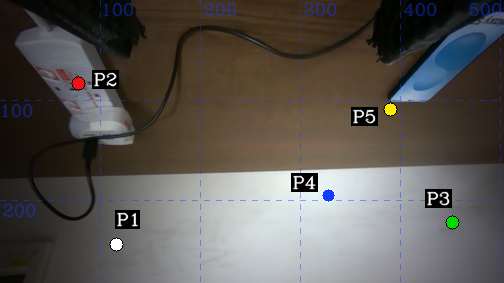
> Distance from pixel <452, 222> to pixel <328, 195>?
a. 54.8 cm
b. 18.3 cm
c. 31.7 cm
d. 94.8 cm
c. 31.7 cm
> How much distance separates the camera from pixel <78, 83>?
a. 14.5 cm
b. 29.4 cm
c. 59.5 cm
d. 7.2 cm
b. 29.4 cm
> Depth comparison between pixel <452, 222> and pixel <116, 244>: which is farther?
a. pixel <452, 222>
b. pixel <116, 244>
a. pixel <452, 222>
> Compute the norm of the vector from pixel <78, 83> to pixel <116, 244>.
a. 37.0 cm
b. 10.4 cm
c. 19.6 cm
a. 37.0 cm
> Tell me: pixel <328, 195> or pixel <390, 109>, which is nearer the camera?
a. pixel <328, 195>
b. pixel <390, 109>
b. pixel <390, 109>
